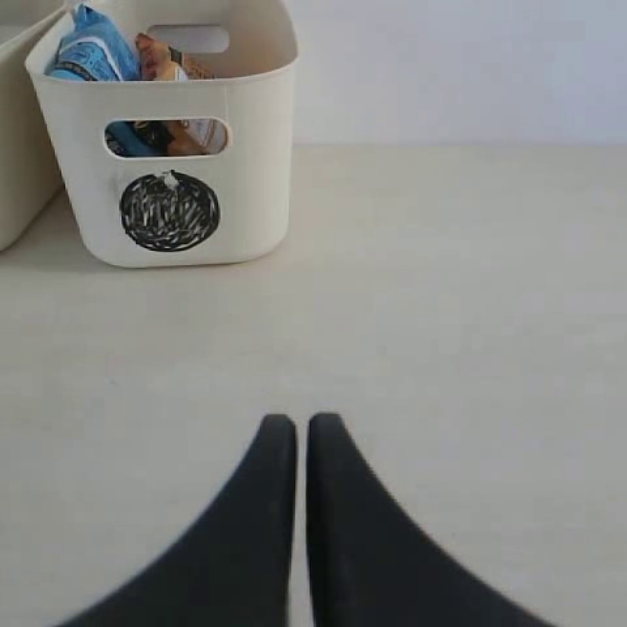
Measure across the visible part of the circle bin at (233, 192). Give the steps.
Actual span ≈ 15.8 cm
Edge pixels: (50, 133), (291, 133)
Apparent span = 291 - 50 = 241 px
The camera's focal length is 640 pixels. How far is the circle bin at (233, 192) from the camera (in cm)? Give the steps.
Depth = focal length · actual span / apparent span = 640 · 15.8 / 241 = 42.0 cm
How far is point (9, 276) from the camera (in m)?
0.473
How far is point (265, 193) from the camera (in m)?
0.459
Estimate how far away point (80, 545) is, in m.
0.297
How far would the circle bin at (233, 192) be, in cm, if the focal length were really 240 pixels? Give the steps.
Depth = focal length · actual span / apparent span = 240 · 15.8 / 241 = 15.7 cm
